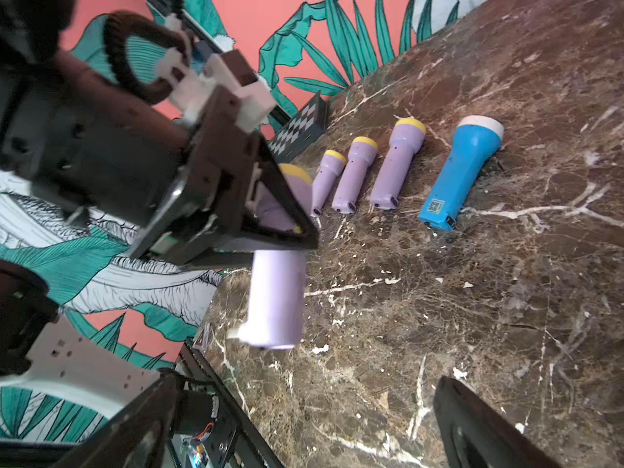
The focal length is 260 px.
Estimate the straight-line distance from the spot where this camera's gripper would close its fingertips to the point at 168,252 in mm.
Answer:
103

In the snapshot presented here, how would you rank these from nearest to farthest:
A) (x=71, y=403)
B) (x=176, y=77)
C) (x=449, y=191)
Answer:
(x=176, y=77) → (x=449, y=191) → (x=71, y=403)

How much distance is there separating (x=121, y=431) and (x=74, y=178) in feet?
0.308

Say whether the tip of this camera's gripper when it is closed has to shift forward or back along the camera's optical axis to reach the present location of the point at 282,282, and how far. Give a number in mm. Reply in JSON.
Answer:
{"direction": "forward", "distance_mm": 70}

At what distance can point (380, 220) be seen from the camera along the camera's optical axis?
392 millimetres

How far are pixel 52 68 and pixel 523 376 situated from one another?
0.330 metres

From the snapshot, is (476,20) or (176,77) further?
(476,20)

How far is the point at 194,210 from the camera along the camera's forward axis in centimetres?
10.8

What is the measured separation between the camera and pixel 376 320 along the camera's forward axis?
1.059 feet

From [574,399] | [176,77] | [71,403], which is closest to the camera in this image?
[176,77]

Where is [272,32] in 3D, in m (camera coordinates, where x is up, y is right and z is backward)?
(0.473, -0.101, -0.671)

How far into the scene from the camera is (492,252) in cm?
26.4

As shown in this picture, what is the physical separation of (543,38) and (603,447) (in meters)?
0.396

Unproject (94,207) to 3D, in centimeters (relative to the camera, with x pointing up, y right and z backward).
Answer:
(1.1, -9.9, -11.6)

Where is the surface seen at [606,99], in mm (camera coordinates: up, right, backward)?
(116, 273, -255)

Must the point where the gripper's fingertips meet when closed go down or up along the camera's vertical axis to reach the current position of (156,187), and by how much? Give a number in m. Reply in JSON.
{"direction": "up", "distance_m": 0.073}

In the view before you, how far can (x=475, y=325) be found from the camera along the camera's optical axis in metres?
0.245

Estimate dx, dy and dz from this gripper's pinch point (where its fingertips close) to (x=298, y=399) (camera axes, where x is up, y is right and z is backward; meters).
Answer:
(-0.159, -0.017, -0.260)

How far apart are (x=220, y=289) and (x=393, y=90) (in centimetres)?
60.0

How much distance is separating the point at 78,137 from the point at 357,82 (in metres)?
0.663

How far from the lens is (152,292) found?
683mm

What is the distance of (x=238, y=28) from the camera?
2.286 feet

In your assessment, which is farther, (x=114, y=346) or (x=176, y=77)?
(x=114, y=346)

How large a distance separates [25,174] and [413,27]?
2.167 ft

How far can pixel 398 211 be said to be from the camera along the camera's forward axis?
374 millimetres

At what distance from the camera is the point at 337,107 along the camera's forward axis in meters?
0.675
